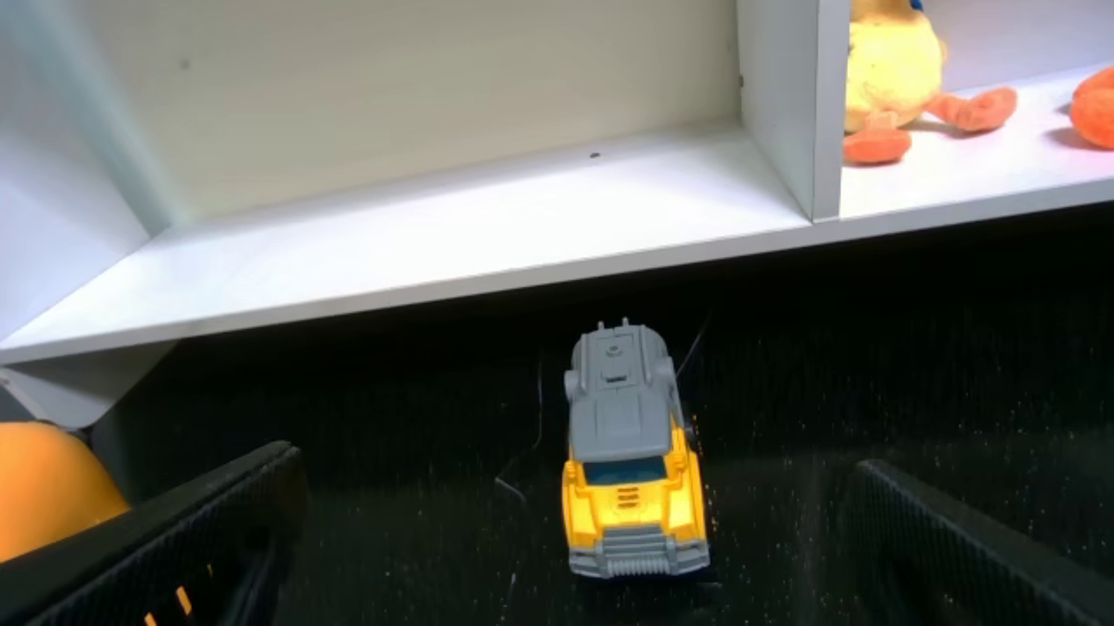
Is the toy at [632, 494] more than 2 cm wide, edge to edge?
Yes.

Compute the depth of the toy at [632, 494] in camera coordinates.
Approximately 21.9 cm.

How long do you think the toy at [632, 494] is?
I'd guess 10.5 cm.

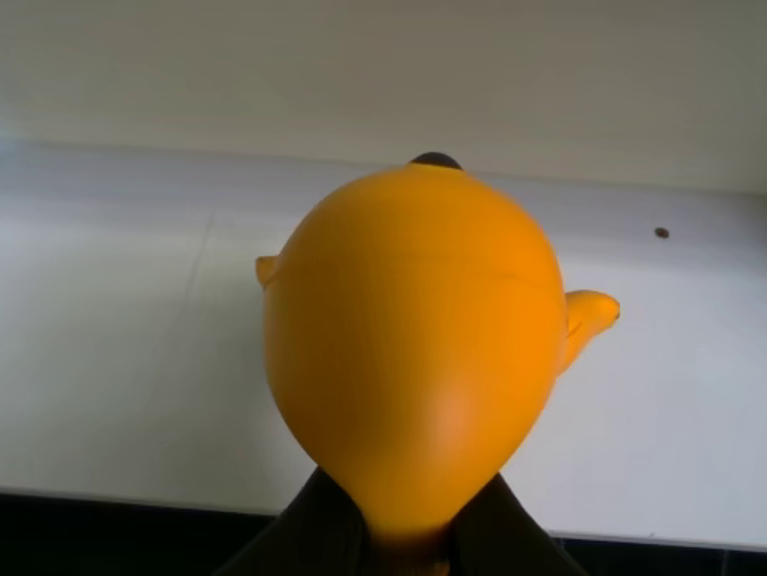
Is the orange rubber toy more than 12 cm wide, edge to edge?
No.

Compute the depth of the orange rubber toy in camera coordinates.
Approximately 6.8 cm.

